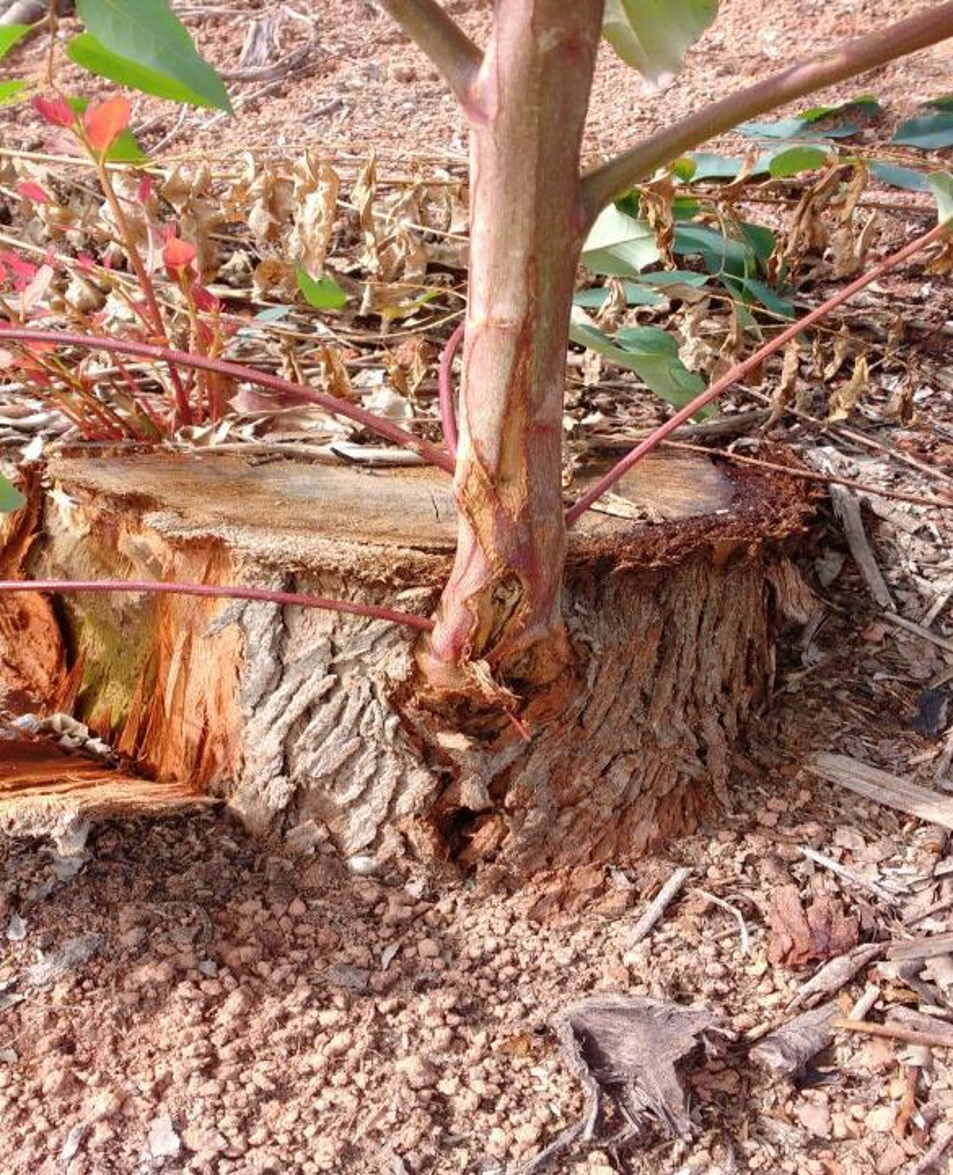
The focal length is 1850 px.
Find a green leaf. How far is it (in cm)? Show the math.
Position in the image: (810, 121)
Edges: (738, 132), (878, 110)
Size in pixels = sqrt((878 - 738)**2 + (132 - 110)**2) = 142 px
Real size ~ 7.7 cm
Depth = focal length * real size / size in pixels = 1850 * 7.7 / 142 = 100.3 cm
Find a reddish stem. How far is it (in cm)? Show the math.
Position in the image: (448, 388)
Edges: (450, 455), (461, 323)
Size in pixels = sqrt((461 - 450)**2 + (455 - 323)**2) = 132 px
Real size ~ 4.8 cm
Depth = focal length * real size / size in pixels = 1850 * 4.8 / 132 = 67.3 cm
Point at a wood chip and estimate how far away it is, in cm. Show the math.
Position in the image: (860, 545)
Edges: (833, 484), (891, 611)
Size in pixels = sqrt((891 - 833)**2 + (611 - 484)**2) = 140 px
Real size ~ 6.0 cm
Depth = focal length * real size / size in pixels = 1850 * 6.0 / 140 = 79.3 cm
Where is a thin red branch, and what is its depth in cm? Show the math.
Position in the image: (745, 369)
Edges: (566, 512), (947, 222)
Size in pixels = sqrt((947 - 566)**2 + (512 - 222)**2) = 479 px
Real size ~ 16.7 cm
Depth = focal length * real size / size in pixels = 1850 * 16.7 / 479 = 64.5 cm
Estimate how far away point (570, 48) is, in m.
0.56
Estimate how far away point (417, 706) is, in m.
0.67
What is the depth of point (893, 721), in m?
0.74
